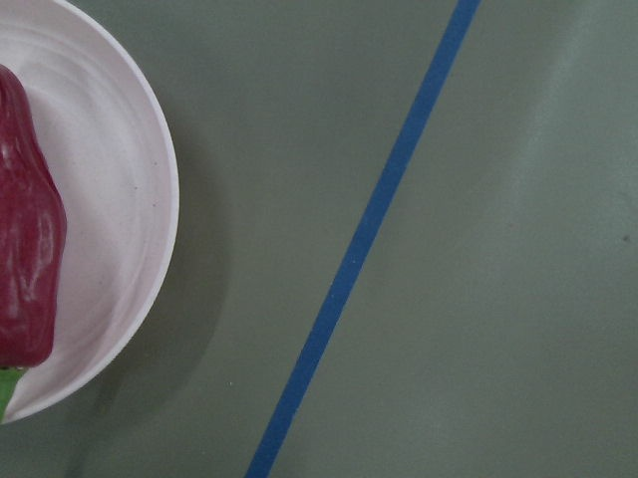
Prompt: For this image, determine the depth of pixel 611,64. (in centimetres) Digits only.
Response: 22.9

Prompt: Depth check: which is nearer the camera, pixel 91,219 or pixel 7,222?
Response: pixel 7,222

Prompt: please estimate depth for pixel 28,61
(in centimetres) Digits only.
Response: 22.0

